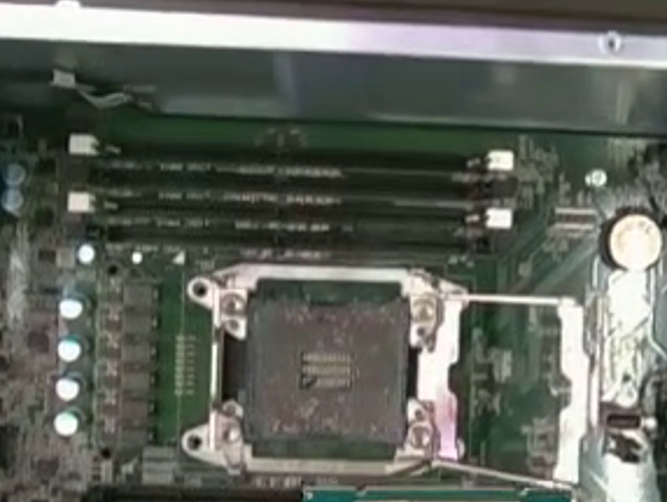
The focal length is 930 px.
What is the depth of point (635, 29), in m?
0.20
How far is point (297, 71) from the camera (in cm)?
26.5
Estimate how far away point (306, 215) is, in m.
0.34
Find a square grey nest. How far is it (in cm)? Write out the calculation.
Pixel: (325, 365)
Opposite edges: (244, 366), (408, 372)
Size in pixels = √((408 - 244)² + (372 - 366)²) = 164 px
Actual size ≈ 6.0 cm
Distance = focal length · actual size / size in pixels = 930 · 6.0 / 164 = 34.0 cm
